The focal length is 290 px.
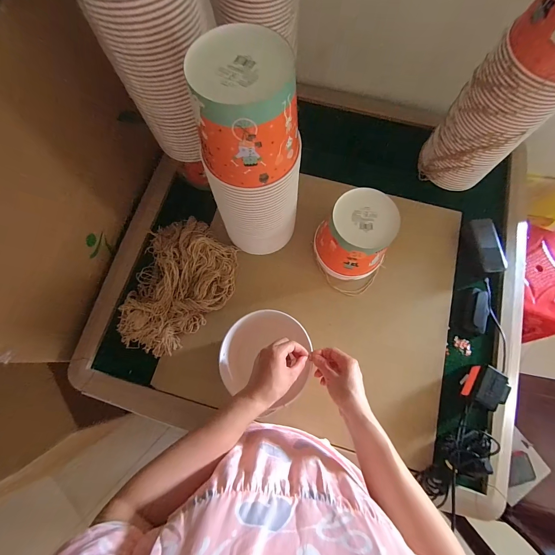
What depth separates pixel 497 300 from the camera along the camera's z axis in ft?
2.205

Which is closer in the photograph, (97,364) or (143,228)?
(97,364)

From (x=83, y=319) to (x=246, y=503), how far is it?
58.5 centimetres

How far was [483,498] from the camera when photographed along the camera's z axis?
0.557 metres

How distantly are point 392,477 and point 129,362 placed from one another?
1.871 ft

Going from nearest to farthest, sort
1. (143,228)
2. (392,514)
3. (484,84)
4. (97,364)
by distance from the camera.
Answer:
(392,514)
(484,84)
(97,364)
(143,228)

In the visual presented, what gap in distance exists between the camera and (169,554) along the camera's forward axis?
0.769 feet

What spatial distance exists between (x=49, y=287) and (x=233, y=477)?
52.4 centimetres

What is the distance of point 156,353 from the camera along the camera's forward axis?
0.625m

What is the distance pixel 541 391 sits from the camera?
97.1 centimetres

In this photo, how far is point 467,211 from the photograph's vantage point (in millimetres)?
740

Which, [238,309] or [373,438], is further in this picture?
[238,309]

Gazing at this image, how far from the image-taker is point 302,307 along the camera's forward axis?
0.672 metres

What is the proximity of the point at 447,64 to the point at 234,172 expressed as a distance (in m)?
0.685

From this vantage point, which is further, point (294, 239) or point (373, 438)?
point (294, 239)

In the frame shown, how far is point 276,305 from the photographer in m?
0.675

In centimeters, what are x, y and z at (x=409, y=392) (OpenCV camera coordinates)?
(27.7, 24.1, 60.8)

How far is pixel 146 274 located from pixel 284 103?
19.30 inches

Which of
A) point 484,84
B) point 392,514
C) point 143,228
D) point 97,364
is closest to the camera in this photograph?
point 392,514

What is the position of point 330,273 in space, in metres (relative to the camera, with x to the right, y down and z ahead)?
(0.123, -0.009, 0.672)

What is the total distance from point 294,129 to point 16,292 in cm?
56.1

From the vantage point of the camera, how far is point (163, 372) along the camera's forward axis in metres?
0.625

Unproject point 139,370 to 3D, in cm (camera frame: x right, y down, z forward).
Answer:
(-32.0, 21.7, 67.2)
